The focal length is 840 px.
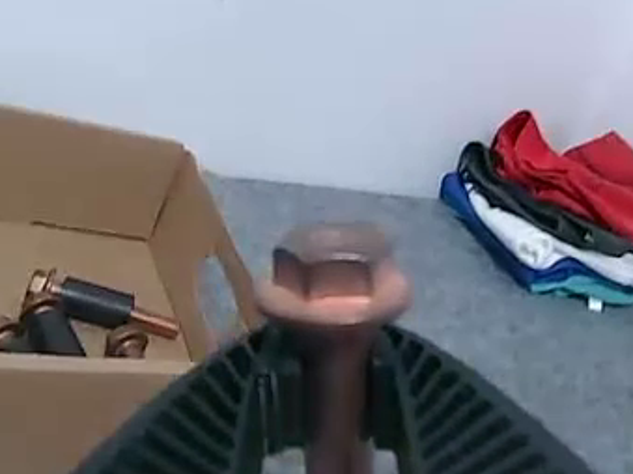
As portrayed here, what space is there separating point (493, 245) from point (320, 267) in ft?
1.961

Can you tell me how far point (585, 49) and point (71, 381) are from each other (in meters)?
0.593

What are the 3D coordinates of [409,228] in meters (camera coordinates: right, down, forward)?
(0.078, -0.007, 0.699)

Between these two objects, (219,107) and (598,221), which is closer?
(219,107)

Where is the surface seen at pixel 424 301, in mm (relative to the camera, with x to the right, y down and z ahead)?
(78, 46, 602)

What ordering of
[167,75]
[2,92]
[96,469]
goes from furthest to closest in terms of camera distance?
[167,75], [2,92], [96,469]

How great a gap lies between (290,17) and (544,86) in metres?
0.284

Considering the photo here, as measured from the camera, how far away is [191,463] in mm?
101

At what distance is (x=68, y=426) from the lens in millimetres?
320

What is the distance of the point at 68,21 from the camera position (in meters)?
0.505

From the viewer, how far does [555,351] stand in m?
0.621

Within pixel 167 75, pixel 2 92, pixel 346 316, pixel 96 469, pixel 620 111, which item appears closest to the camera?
pixel 96 469

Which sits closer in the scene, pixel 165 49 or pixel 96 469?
pixel 96 469

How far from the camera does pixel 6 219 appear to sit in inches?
18.38

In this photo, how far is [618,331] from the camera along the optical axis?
70.5cm

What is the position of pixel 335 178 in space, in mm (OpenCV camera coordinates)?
(15, -48, 686)

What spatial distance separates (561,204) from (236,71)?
0.989 ft

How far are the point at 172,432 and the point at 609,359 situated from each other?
60.5 cm

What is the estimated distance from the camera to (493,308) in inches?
25.16

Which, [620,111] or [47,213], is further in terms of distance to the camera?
[620,111]

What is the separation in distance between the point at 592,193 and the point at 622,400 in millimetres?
190

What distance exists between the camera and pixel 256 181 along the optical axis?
64.8cm

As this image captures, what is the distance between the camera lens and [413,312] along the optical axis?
58.0 centimetres
